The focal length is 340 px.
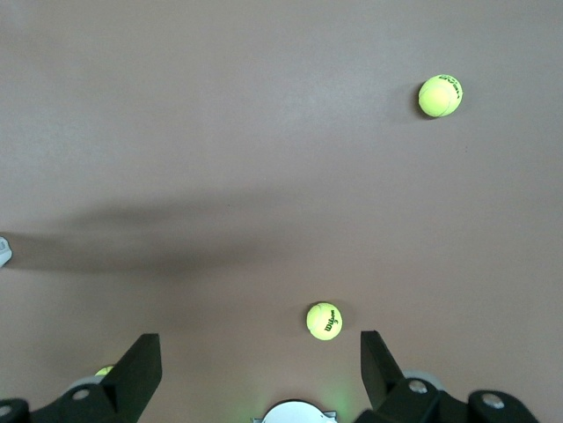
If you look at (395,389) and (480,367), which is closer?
(395,389)

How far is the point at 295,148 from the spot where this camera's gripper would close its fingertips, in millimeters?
492

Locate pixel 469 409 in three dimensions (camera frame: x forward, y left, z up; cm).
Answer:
(9.9, -5.4, -5.7)

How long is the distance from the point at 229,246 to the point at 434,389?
582 millimetres

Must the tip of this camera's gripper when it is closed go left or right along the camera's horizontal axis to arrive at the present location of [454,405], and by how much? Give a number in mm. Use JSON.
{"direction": "right", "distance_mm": 63}

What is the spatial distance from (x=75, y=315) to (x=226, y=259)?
345 mm

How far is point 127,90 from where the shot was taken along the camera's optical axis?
0.603 m

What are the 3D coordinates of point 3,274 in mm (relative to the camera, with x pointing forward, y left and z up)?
(683, 568, -125)

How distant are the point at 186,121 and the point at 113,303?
40.0 centimetres

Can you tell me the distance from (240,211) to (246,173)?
0.073 meters

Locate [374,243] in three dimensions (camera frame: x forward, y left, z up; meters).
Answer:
(0.659, -0.175, -0.059)

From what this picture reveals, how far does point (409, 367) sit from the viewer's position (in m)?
0.717

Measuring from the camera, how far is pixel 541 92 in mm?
593

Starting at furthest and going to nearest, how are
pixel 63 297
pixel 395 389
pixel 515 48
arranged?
pixel 63 297 > pixel 515 48 > pixel 395 389

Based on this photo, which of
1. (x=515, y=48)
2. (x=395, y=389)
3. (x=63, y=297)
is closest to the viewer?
(x=395, y=389)

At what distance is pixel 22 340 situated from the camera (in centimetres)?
71.5

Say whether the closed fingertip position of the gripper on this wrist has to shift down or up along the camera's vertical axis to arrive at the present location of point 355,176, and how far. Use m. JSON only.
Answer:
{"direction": "up", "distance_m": 0.127}

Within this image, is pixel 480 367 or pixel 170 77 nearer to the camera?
pixel 170 77

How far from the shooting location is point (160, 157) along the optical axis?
62.8 centimetres

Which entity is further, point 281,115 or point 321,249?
point 321,249

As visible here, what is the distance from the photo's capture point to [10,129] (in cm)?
62.0

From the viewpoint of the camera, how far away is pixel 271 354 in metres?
0.714

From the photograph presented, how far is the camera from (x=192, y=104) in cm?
60.7

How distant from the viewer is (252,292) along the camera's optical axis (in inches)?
26.94

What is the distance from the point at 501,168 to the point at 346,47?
361mm

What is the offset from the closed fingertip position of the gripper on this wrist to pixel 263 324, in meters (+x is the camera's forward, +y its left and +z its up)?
(0.536, 0.031, -0.170)
